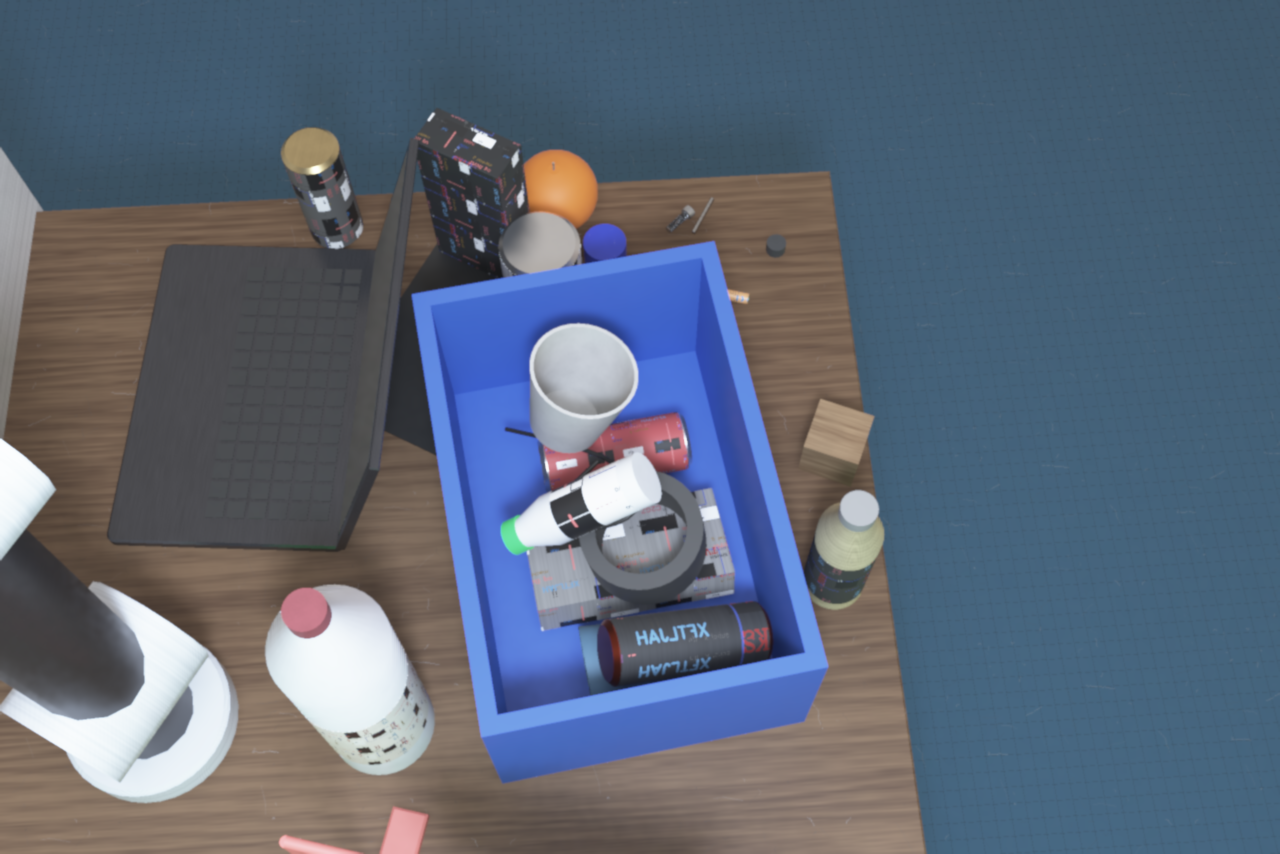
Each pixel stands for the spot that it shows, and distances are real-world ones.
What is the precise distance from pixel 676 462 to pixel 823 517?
0.168 metres

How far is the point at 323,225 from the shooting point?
4.479ft

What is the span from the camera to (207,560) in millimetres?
1268

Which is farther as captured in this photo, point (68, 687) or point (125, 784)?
point (125, 784)

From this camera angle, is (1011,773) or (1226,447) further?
(1226,447)

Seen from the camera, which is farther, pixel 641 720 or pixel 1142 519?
pixel 1142 519

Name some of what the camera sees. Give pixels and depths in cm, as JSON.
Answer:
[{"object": "bolt", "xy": [681, 218], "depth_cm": 141.2}, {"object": "cup", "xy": [578, 385], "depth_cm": 122.8}]

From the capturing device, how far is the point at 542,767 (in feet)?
3.798

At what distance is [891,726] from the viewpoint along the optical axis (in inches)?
47.38

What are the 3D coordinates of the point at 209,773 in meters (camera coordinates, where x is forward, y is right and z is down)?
(1.181, -0.359, 0.289)

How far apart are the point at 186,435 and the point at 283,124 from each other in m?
1.255

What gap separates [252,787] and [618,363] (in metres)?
0.468

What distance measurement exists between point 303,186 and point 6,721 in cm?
53.6

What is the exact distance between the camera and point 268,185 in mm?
2377

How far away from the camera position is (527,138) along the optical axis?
2417 millimetres

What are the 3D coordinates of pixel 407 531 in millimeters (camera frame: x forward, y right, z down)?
(1280, -210, 94)

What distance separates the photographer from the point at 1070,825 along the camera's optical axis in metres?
1.927

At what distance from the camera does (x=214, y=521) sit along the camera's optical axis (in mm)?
1271
